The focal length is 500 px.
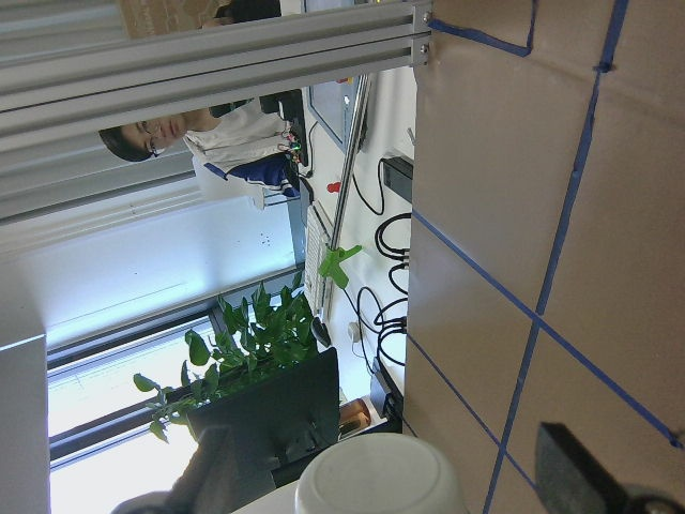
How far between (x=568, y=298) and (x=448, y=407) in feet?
1.207

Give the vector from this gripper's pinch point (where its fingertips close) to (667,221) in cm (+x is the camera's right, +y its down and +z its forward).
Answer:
(21.5, -8.3, 18.8)

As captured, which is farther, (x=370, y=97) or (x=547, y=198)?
(x=370, y=97)

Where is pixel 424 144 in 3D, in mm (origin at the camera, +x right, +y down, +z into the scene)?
(96, -136, 600)

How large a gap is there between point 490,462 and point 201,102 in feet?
1.966

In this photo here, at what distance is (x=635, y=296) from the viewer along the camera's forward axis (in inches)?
15.48

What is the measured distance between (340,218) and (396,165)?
19.5 centimetres

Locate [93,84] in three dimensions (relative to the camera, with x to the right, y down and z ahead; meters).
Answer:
(-0.202, -0.139, 0.400)

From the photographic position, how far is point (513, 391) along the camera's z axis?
1.947ft

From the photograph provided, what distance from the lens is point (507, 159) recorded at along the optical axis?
1.568ft

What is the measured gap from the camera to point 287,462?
1158 mm

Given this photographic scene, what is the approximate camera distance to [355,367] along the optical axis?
1.413 meters

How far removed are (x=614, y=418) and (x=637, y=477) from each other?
0.057 metres

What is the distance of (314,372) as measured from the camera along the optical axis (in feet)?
3.382

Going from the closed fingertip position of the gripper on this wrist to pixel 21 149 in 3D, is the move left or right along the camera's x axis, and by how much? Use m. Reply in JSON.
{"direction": "left", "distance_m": 0.277}

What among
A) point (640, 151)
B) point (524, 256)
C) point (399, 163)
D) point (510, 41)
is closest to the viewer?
point (640, 151)

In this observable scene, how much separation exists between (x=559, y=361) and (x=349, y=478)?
1.290ft

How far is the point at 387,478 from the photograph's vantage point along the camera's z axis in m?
0.171

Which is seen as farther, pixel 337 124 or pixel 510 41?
pixel 337 124

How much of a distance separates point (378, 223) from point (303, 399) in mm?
413

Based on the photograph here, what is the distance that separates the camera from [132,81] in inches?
16.21

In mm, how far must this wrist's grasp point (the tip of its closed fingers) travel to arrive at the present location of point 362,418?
1341

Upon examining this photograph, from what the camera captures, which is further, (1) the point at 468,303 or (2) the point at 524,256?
(1) the point at 468,303

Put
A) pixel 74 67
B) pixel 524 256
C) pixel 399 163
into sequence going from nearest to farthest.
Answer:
pixel 74 67
pixel 524 256
pixel 399 163

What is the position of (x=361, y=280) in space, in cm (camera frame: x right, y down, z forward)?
(3.8, 5.4, 115.7)

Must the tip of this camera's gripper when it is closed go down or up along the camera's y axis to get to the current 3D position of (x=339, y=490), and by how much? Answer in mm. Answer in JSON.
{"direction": "down", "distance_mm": 21}

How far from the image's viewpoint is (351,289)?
1.244m
